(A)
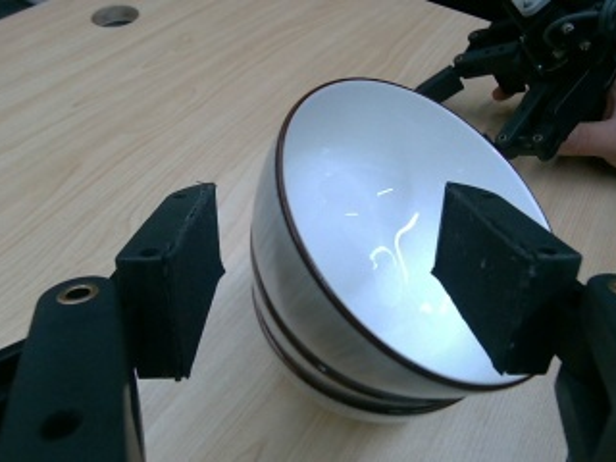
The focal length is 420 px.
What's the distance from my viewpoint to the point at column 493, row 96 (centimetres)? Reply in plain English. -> 36.6 centimetres or so.
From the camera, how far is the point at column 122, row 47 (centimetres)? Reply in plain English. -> Approximately 41.3 centimetres.
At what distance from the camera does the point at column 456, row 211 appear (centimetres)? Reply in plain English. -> 9.9 centimetres.
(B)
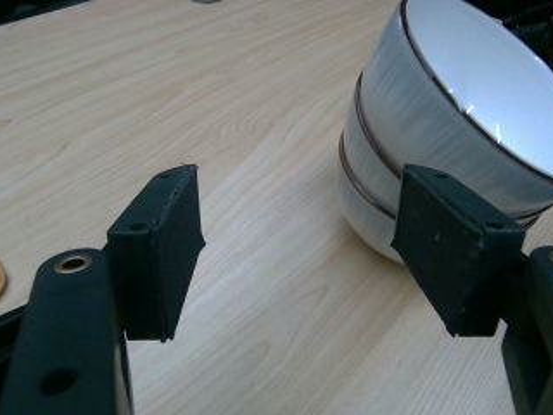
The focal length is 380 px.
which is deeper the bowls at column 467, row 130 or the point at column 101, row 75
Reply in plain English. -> That's the point at column 101, row 75.
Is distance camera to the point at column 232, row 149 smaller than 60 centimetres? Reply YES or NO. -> YES
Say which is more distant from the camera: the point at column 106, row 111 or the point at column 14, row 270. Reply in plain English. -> The point at column 106, row 111, by depth.
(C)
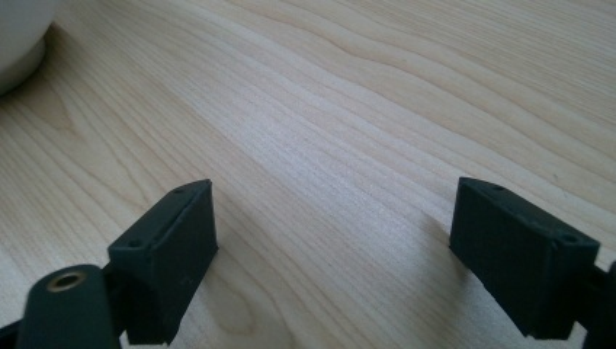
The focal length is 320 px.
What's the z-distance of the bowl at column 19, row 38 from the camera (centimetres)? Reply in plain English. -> Depth: 13.5 centimetres.
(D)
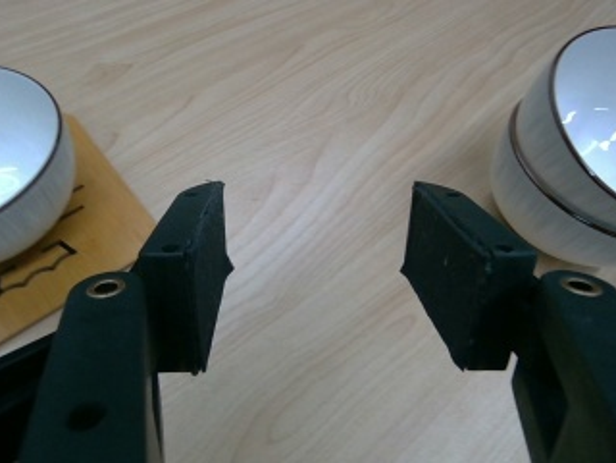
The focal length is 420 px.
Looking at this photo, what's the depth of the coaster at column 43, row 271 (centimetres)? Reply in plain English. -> 23.1 centimetres or so.
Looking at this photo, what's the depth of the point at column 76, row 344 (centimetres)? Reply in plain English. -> 6.0 centimetres from the camera.
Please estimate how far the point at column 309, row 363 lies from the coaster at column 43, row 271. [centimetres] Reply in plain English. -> I'd say 15.9 centimetres.
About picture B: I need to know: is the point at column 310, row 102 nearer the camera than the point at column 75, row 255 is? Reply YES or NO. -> NO
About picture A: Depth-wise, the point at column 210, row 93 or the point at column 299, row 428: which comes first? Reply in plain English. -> The point at column 299, row 428, I think.
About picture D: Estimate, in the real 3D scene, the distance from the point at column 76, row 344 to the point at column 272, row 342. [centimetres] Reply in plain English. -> They're about 17.4 centimetres apart.
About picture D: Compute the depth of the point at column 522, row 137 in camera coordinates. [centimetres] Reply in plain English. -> It's 22.6 centimetres away.
